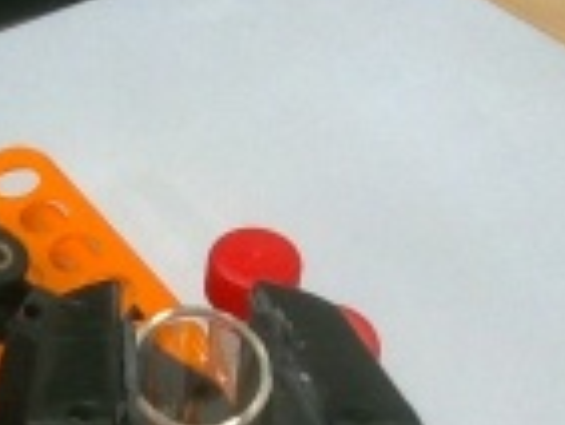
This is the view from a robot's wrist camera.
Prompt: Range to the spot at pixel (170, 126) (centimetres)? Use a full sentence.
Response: Along the camera's viewing axis, the spot at pixel (170, 126) is 42.3 cm out.

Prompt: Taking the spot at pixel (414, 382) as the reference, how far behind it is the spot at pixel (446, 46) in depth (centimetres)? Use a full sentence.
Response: Subtracting the depth of the spot at pixel (414, 382) from that of the spot at pixel (446, 46) gives 15.8 cm.

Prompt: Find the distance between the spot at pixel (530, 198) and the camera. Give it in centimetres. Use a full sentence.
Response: The spot at pixel (530, 198) lies at roughly 40.0 cm from the camera.

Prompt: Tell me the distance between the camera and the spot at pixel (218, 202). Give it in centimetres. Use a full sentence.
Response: The spot at pixel (218, 202) has a depth from the camera of 38.7 cm.

